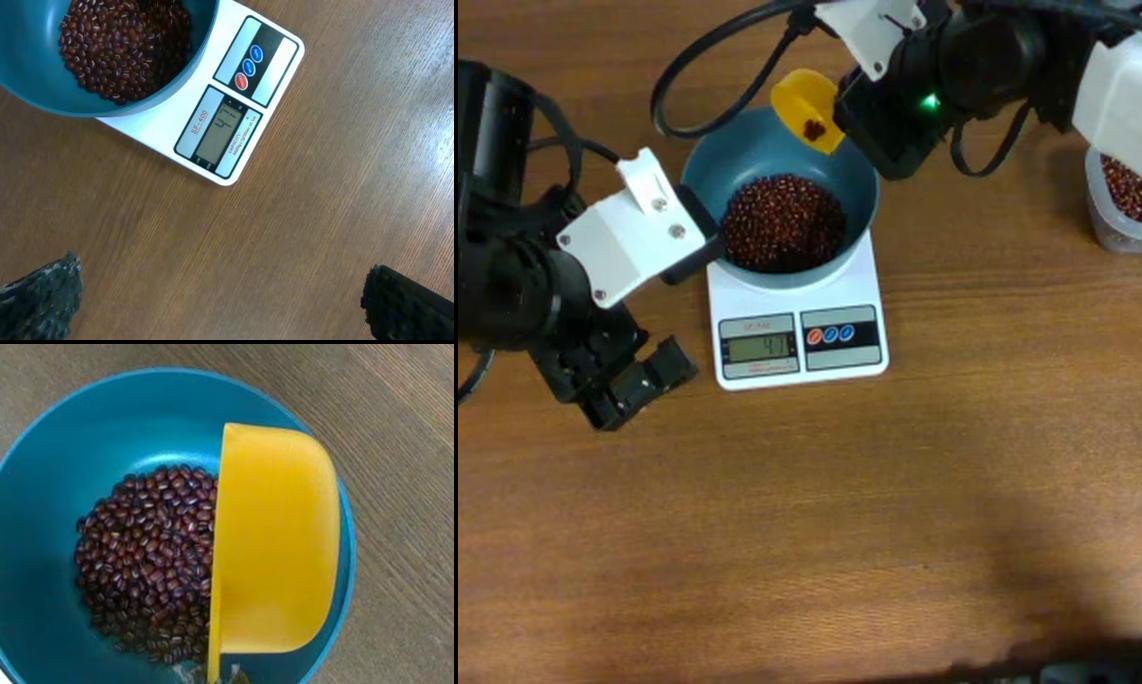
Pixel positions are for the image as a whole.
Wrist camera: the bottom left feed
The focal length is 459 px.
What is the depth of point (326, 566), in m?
0.108
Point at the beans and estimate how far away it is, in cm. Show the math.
Position in the image: (138, 577)
Opposite edges: (137, 653), (148, 471)
Size in the image = √((148 − 137)² + (653 − 471)²) = 182 px
Actual size ≈ 10.4 cm
Distance from the camera = focal length × actual size ÷ size in the image = 459 × 10.4 ÷ 182 = 26.2 cm
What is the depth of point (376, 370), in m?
0.332
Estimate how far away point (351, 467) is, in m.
0.318
